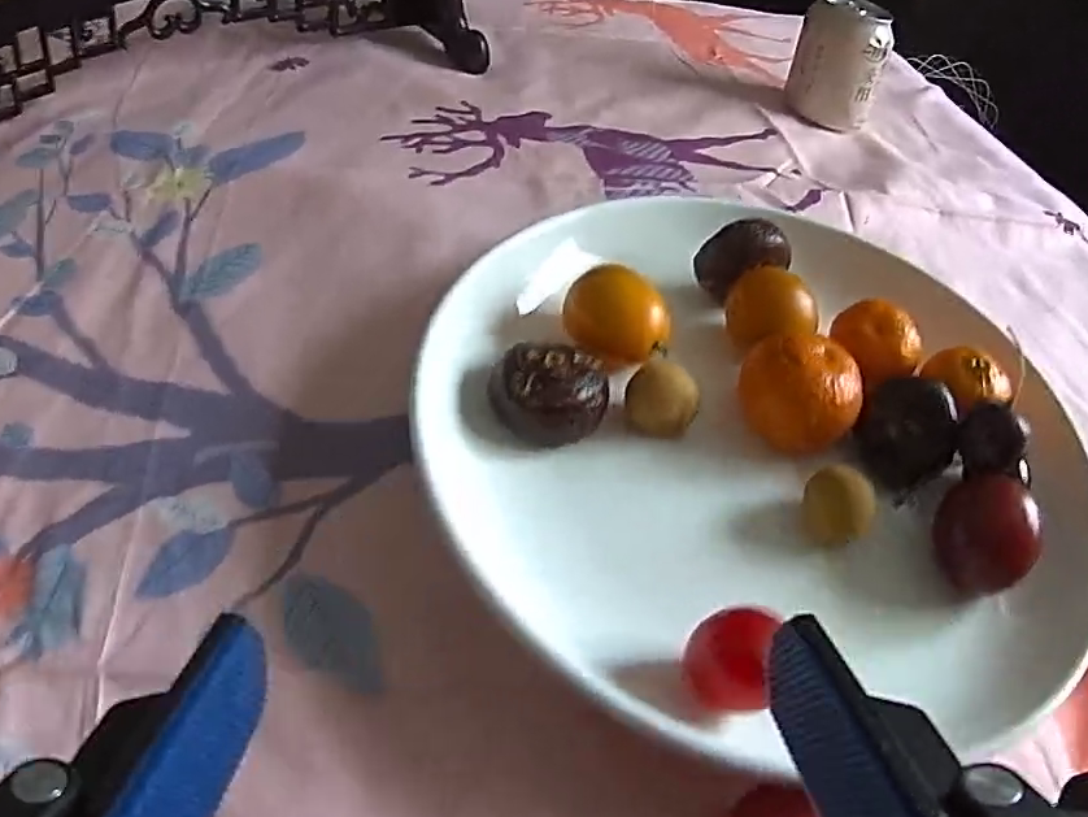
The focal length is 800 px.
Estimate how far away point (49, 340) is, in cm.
29.1
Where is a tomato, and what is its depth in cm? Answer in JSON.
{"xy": [725, 651], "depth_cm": 18.9}
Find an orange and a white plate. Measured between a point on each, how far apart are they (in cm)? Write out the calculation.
Orange: pixel (797, 387), depth ≈ 25.8 cm
White plate: pixel (603, 546), depth ≈ 24.2 cm
Gap across the image ≈ 8.5 cm
Depth gap = 25.8 - 24.2 = 1.6 cm
Total distance = sqrt(gap across the image^2 + depth gap^2) = sqrt(8.5^2 + 1.6^2) = 8.6 cm
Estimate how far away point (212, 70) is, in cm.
46.8
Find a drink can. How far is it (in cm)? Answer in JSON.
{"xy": [848, 35], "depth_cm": 45.5}
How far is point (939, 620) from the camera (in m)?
0.231
